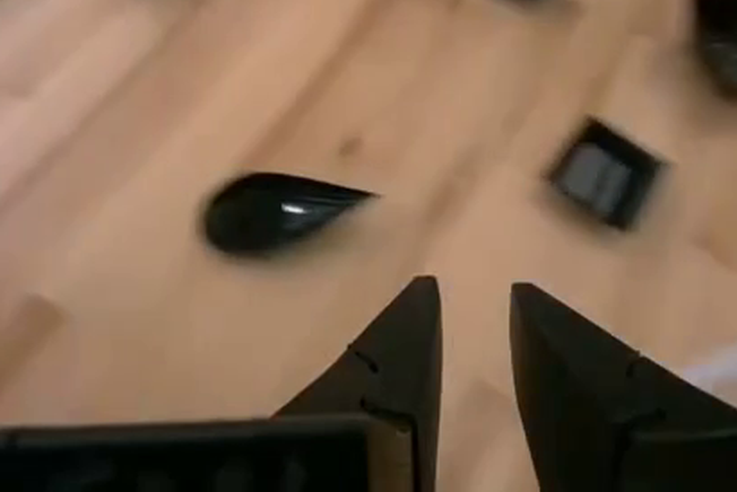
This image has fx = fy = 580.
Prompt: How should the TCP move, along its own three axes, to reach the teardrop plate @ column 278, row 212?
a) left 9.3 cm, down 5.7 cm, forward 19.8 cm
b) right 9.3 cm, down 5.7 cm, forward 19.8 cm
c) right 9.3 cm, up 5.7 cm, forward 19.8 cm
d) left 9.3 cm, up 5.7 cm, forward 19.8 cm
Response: a

